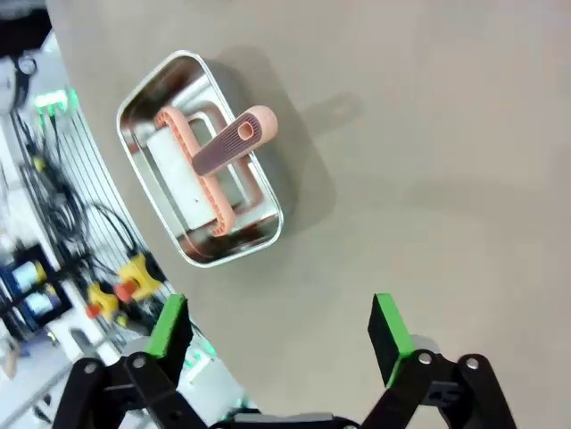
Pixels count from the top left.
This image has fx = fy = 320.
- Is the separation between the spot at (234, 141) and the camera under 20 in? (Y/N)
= Y
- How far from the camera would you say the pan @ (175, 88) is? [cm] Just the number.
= 29.5
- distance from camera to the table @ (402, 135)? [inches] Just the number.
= 9.9
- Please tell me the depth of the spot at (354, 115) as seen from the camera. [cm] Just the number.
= 26.0
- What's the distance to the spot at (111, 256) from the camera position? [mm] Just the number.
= 702
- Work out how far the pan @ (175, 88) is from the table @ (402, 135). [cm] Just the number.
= 22.3
